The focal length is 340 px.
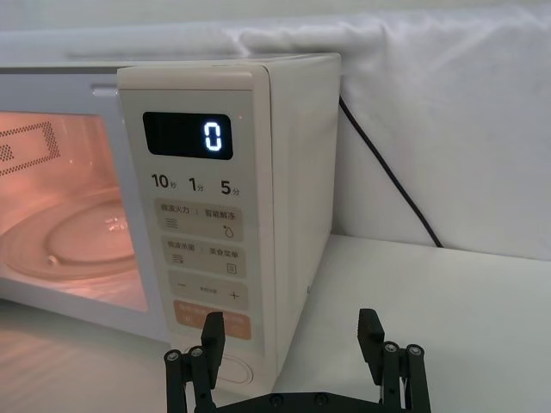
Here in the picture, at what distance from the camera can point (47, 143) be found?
50.7 centimetres

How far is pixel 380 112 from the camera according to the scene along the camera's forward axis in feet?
1.391

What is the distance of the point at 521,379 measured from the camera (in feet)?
0.947

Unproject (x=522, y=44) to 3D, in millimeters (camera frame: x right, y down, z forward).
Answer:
(253, -174, 349)

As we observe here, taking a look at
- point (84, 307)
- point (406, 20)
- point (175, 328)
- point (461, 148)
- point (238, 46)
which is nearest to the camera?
point (175, 328)

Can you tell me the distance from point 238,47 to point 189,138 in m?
0.312

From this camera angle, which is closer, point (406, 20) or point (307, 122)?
point (307, 122)

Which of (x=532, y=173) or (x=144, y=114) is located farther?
(x=532, y=173)

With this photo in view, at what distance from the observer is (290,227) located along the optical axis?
0.251m

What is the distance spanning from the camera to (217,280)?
220 millimetres

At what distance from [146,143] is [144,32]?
14.66 inches

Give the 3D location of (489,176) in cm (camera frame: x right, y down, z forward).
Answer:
(26.1, -4.4, 41.6)

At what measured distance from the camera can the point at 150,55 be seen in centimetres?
48.6

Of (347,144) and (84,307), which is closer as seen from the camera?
(84,307)

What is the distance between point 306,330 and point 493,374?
170mm

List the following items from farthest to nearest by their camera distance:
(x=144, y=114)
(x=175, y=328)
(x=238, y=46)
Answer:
(x=238, y=46) > (x=175, y=328) > (x=144, y=114)

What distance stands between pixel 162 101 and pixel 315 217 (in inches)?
8.68

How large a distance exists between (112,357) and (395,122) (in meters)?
0.408

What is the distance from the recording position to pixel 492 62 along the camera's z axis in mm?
363

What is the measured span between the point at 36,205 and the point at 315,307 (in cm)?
42.2

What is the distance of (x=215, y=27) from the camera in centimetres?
44.1

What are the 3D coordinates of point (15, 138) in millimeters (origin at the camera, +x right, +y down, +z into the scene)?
(-363, -101, 465)

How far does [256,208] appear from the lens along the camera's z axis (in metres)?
0.188
